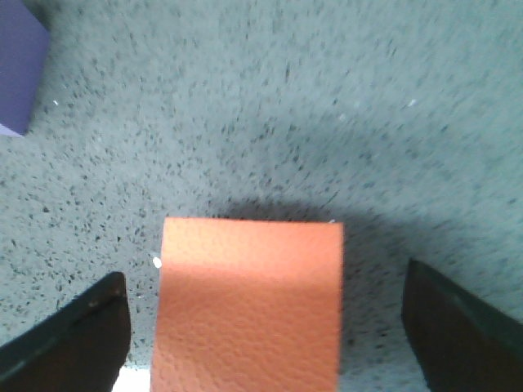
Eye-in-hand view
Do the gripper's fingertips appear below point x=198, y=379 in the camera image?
No.
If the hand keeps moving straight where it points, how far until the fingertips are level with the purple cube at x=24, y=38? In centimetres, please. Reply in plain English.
The along-axis distance from the fingertips to the purple cube at x=24, y=38 works out to 11.0 centimetres.
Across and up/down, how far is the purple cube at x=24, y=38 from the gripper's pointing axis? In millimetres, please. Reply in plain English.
The in-plane displacement from the gripper axis to the purple cube at x=24, y=38 amounts to 117 millimetres to the left and 69 millimetres up.
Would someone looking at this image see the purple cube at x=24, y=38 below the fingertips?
No.
